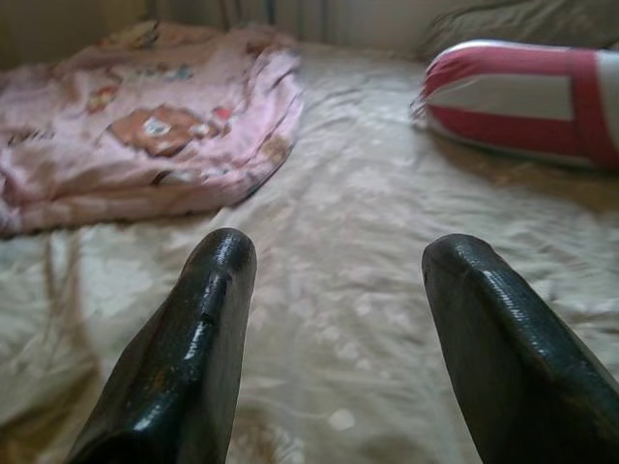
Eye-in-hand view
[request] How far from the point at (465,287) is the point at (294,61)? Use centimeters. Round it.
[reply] 117 cm or so.
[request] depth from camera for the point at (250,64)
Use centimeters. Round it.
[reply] Its depth is about 111 cm.
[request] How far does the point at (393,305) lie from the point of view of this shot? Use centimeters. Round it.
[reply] Close to 49 cm.
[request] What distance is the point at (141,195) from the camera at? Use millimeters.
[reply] About 579 mm from the camera.
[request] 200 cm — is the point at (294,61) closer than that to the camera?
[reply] yes
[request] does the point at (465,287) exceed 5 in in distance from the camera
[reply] no
